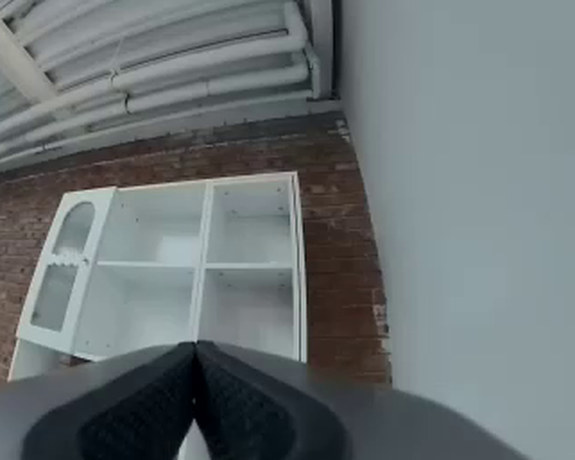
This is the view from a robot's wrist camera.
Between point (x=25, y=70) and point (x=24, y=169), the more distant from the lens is point (x=24, y=169).
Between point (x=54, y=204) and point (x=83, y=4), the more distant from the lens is point (x=54, y=204).
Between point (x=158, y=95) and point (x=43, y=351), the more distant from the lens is point (x=158, y=95).
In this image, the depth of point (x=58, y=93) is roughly 1.4 m.
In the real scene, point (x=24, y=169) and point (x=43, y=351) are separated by 1.8 m, point to point.
